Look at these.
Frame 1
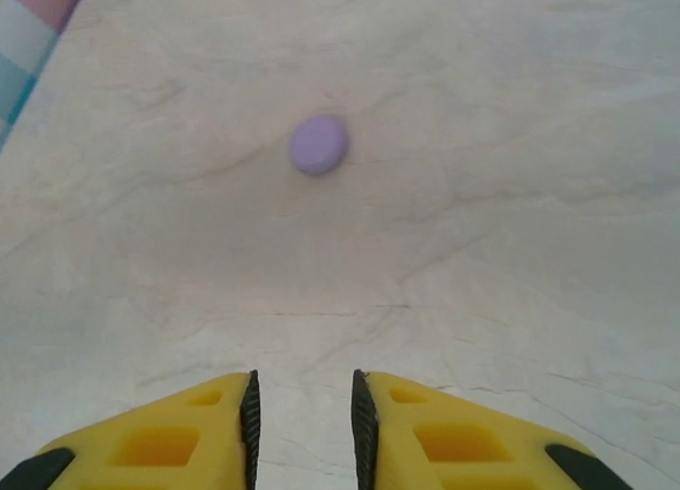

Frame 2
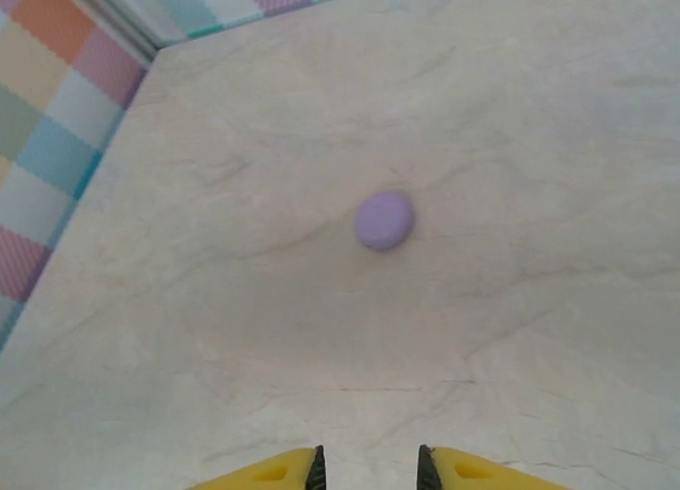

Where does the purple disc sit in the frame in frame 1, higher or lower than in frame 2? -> higher
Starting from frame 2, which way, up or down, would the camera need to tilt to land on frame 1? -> down
